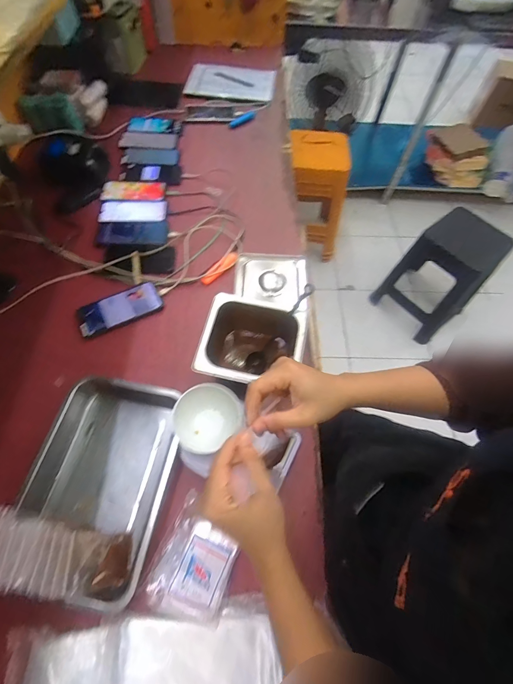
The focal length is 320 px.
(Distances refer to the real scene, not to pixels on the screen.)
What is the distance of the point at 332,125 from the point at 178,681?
2.713 meters

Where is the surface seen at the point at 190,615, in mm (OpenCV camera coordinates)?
(-89, 368, 439)

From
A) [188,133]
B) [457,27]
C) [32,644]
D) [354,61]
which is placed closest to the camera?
[32,644]

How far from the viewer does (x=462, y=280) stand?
4.386ft

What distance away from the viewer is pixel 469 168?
190.5cm

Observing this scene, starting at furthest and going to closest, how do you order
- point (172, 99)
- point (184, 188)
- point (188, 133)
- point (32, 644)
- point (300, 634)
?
1. point (172, 99)
2. point (188, 133)
3. point (184, 188)
4. point (32, 644)
5. point (300, 634)

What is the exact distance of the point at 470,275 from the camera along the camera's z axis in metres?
1.300

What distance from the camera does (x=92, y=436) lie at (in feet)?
1.838

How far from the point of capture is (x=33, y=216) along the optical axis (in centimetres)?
72.8

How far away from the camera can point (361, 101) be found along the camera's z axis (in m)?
2.170

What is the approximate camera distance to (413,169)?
6.518ft

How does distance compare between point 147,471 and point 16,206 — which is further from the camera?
point 16,206

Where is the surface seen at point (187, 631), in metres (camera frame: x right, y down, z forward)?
(-0.093, 0.384, 0.433)

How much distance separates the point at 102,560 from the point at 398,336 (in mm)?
1668

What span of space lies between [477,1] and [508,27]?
168 millimetres

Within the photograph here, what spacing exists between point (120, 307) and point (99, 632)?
53.1 cm

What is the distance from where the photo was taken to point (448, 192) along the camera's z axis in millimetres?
2028

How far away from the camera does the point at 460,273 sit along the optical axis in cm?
130.2

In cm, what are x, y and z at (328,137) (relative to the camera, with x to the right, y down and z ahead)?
(32.4, -92.4, 146.1)

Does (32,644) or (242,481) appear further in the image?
(32,644)

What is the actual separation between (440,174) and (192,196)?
1.791 meters

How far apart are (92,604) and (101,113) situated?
1.250 metres
